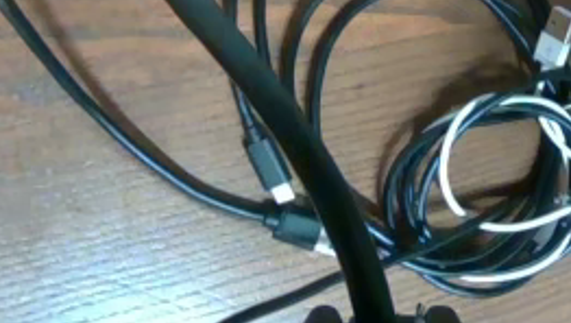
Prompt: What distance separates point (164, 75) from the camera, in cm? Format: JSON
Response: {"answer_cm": 27.2}

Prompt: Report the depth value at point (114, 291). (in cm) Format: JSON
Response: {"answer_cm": 27.4}

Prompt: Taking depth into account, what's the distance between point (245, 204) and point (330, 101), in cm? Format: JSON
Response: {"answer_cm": 5.4}

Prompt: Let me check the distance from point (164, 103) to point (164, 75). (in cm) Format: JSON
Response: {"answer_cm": 1.1}

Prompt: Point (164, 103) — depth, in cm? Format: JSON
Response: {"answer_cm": 27.3}

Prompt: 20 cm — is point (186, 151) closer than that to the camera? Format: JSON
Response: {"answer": false}

